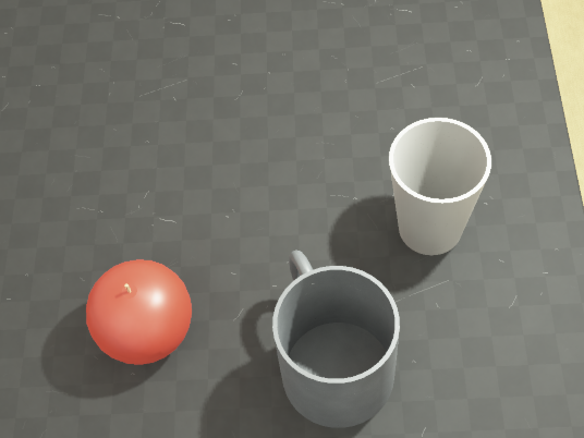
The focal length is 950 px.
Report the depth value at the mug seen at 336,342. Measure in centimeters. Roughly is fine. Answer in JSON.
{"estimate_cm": 74}
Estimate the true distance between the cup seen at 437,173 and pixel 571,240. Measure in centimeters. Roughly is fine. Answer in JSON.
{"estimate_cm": 12}
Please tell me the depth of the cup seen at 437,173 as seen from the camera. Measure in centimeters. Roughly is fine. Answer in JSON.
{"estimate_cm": 76}
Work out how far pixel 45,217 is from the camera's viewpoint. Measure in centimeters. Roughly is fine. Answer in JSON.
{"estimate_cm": 81}
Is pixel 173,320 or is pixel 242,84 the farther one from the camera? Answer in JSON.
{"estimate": "pixel 242,84"}
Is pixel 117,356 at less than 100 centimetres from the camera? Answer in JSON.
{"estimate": true}
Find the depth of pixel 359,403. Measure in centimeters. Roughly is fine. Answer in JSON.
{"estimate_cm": 67}
